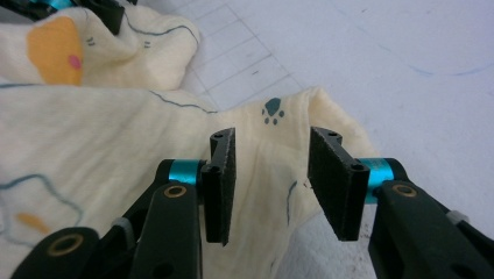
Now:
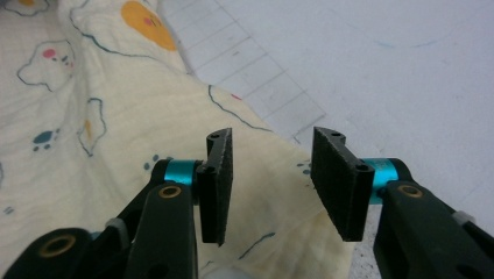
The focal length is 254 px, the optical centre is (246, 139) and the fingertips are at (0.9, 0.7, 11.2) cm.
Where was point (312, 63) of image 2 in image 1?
[340, 88]
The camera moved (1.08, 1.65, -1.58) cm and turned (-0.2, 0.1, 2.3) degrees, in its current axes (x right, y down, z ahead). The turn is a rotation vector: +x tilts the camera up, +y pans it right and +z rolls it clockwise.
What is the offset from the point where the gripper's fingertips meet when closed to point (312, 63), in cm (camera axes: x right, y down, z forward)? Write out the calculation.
Same point in image 1: (340, 88)
Lens distortion: small
Corrected for the turn = (340, 88) rotated by (0.2, -0.1, -2.3) degrees = (337, 83)
Shift in x = 337 - 312 = 25 px
Pixels from centre = 337 - 246 = 91 px
Depth = (focal length * move right - pixels from centre * move ahead) / shift = (254 * 1.08 - 91 * (-1.58)) / 25 = (274.32 - (-143.78)) / 25 = 418.1 / 25 = 16.7 cm
Right of the camera = (x - centre x) * depth / focal length = (312 - 246) * 16.7 / 254 = 4.3 cm
Down from the camera = (y - centre y) * depth / focal length = (63 - 139) * 16.7 / 254 = -5.0 cm
Offset = (right, down, depth) - fingertips = (4.3, -5.0, 16.7) - (0.9, 0.7, 11.2) = (3.4, -5.7, 5.5) cm
Would closing now pinch that exact spot? no
